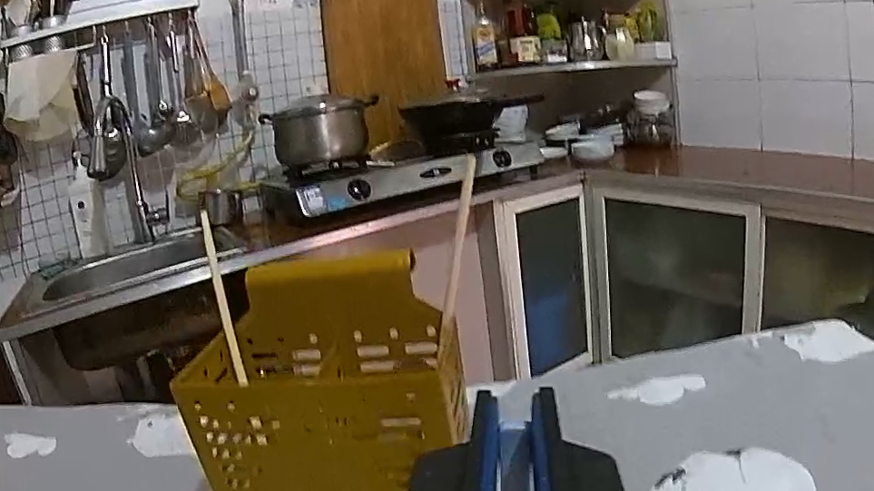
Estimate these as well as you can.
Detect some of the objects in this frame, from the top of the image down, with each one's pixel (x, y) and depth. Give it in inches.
- metal ladle: [198, 76], 52.2 in
- black wok: [467, 111], 58.5 in
- stainless steel pot: [317, 129], 49.9 in
- metal ladle: [156, 131], 48.6 in
- metal ladle: [187, 133], 52.0 in
- gas stove: [337, 190], 47.2 in
- stainless steel pot: [223, 207], 53.2 in
- metal sink: [132, 266], 41.4 in

